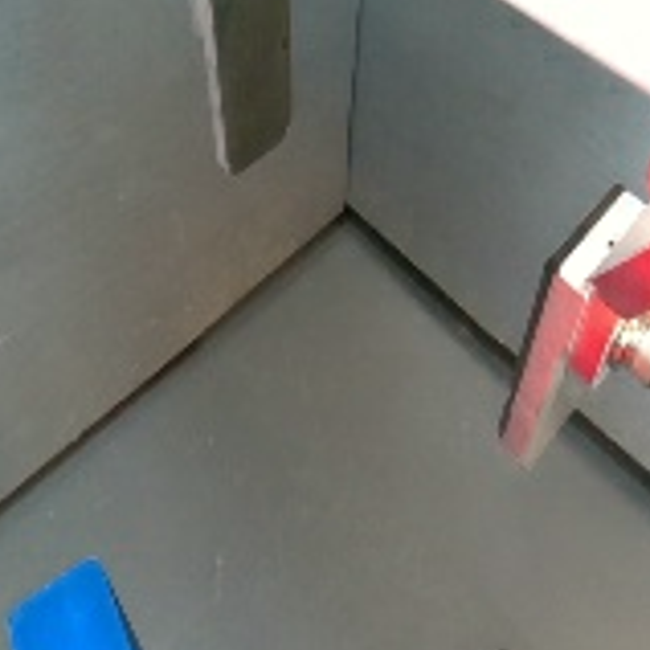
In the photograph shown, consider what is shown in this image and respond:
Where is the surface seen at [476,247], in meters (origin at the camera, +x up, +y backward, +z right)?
(0.033, -0.367, 0.086)

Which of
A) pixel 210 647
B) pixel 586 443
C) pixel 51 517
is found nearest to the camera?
pixel 210 647

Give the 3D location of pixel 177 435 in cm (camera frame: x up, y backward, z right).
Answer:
(-4.4, -33.7, -7.7)

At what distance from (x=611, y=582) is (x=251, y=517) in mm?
174

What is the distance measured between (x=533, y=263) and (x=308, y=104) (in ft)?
0.49

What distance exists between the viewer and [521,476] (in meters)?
0.32

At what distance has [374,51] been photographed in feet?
1.33

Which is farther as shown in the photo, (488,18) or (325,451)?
(488,18)

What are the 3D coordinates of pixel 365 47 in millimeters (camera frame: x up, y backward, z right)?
(129, -408, 26)

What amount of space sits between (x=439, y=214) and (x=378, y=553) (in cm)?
15.8

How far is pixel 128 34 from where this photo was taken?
0.34 m

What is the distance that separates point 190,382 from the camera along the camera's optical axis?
35.5 centimetres

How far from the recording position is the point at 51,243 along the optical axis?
0.32 meters

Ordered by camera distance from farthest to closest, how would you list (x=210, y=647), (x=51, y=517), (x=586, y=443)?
(x=586, y=443)
(x=51, y=517)
(x=210, y=647)

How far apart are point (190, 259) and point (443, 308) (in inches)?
5.83

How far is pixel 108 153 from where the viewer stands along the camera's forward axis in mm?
338

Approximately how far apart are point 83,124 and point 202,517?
160 mm

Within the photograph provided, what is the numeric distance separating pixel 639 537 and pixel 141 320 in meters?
0.27

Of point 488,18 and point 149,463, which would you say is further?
point 488,18

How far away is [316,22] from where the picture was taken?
390 millimetres

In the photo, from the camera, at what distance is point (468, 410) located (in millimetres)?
344

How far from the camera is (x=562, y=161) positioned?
341 mm

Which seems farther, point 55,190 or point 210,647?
point 55,190
